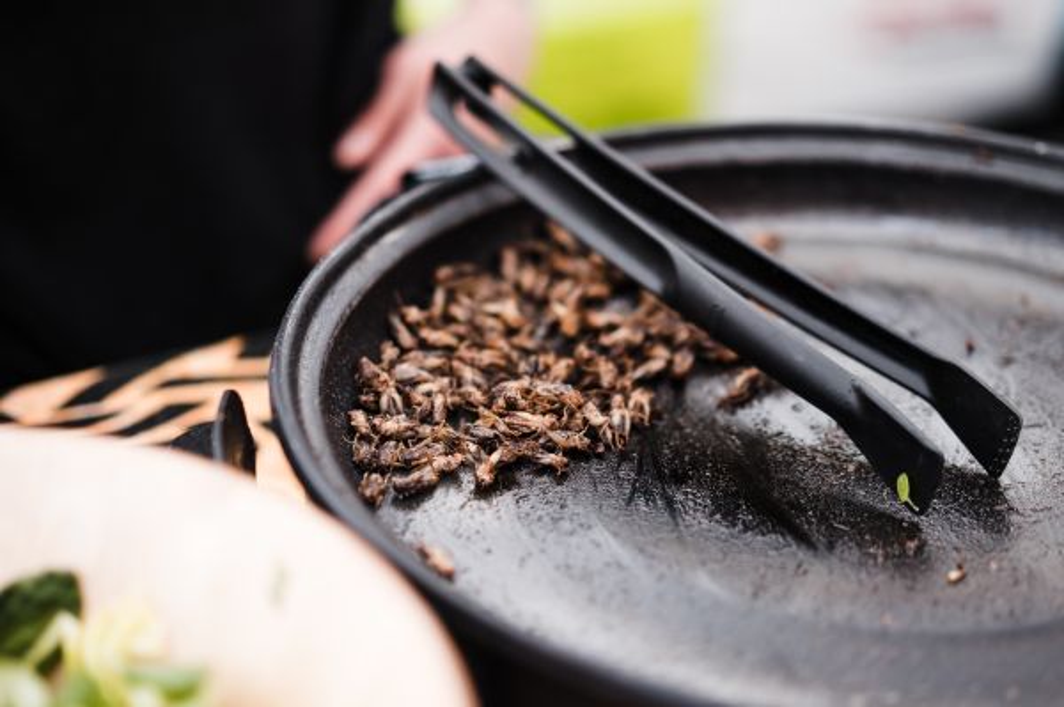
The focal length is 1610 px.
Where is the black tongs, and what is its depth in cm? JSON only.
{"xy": [727, 287], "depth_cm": 57.7}
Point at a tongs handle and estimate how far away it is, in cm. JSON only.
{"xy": [685, 280], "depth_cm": 57.9}
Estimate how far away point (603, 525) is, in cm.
55.4
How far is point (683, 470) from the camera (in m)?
0.580
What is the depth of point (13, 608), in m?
0.463
